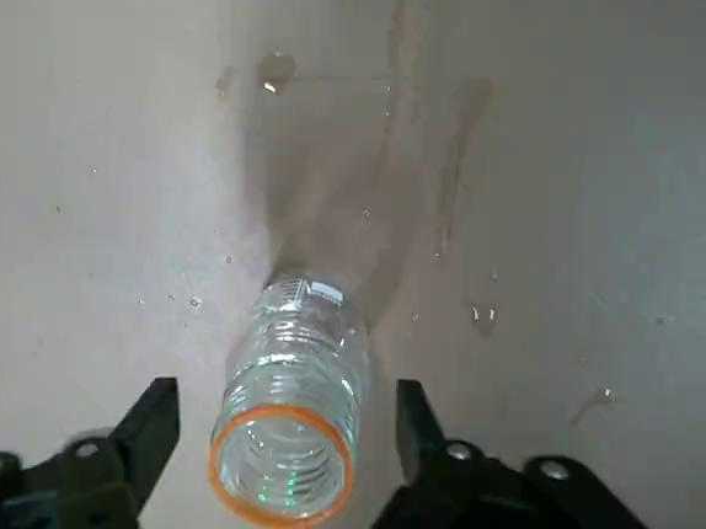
Operator: Which way is the wet stain at x=475, y=92 from the gripper, left or right?
Robot: For alignment with the wet stain at x=475, y=92, the direction of travel is right.
Operator: How far past the fingertips, in the pointing direction, is the wet stain at x=475, y=92? Use centimeters. No need to be exact.
Robot: The along-axis distance from the fingertips to the wet stain at x=475, y=92 works out to 6 cm.
